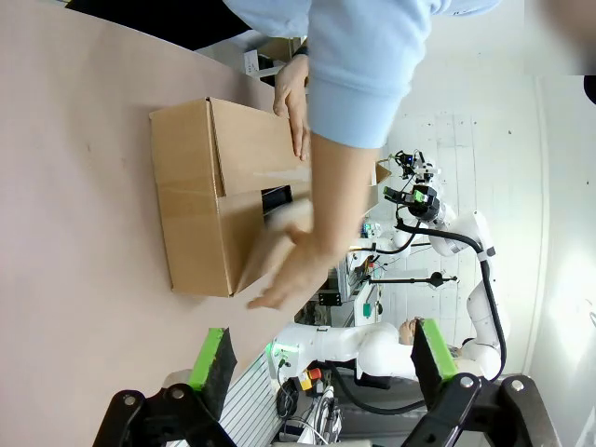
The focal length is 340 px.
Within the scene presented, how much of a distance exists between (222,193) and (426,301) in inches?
137.80

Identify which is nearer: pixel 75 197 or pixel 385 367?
pixel 75 197

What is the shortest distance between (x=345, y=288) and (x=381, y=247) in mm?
383

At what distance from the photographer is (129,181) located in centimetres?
38.5

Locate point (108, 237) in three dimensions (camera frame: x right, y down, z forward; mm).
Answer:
(-221, 10, 353)

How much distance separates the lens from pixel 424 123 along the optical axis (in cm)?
308.0

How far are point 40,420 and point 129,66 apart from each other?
1.428 ft

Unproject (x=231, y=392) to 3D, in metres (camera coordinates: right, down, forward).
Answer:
(-0.179, 0.438, 0.822)

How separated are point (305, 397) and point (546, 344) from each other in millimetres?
3081

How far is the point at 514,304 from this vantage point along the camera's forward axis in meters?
3.135

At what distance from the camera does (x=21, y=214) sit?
24.7cm

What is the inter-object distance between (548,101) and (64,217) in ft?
11.222

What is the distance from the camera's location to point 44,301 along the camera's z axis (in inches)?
10.48

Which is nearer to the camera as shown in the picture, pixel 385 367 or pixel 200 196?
pixel 200 196

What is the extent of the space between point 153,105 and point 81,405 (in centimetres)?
39.4

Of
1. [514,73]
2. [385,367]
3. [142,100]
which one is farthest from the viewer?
[514,73]

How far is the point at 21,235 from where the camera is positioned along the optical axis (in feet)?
0.808

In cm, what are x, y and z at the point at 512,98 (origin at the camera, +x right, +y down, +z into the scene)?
(207.1, -126.0, 263.9)

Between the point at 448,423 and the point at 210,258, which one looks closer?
the point at 448,423

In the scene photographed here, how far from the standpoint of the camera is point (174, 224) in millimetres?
430

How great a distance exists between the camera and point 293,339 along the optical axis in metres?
1.030

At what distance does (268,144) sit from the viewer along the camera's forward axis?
525 mm

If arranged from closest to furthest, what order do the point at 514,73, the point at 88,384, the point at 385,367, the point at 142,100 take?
the point at 88,384, the point at 142,100, the point at 385,367, the point at 514,73
